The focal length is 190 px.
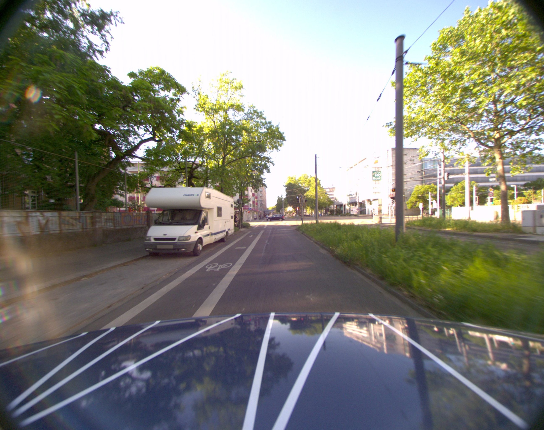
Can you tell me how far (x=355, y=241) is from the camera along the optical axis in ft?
23.7

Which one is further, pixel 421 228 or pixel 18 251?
pixel 421 228

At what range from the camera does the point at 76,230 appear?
8477 mm

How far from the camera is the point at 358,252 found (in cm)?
594

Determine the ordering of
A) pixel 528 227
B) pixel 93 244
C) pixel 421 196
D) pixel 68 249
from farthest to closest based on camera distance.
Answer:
pixel 421 196, pixel 528 227, pixel 93 244, pixel 68 249

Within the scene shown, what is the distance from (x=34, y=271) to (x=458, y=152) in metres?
26.8

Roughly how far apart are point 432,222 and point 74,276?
869 inches

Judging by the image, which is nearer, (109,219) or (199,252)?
(199,252)

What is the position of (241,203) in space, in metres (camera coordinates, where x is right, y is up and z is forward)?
(-3.61, 1.48, 21.64)

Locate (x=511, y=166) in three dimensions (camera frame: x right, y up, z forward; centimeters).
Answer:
(1779, 374, 1422)

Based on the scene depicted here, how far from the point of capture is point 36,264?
656 cm

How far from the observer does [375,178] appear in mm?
75154

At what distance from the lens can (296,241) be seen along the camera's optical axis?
38.1ft

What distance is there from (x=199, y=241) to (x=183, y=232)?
0.95 metres

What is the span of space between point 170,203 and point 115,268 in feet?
8.96

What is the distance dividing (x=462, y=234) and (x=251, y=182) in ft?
70.2

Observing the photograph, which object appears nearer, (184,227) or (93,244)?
(184,227)

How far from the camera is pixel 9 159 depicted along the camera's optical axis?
23.4ft

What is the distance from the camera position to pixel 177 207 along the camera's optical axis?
24.4ft

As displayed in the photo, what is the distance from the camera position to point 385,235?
598cm

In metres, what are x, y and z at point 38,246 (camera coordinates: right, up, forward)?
(-8.68, -1.08, 7.07)

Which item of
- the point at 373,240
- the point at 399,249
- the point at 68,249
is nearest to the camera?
the point at 399,249

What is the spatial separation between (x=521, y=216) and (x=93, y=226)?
22.0 meters
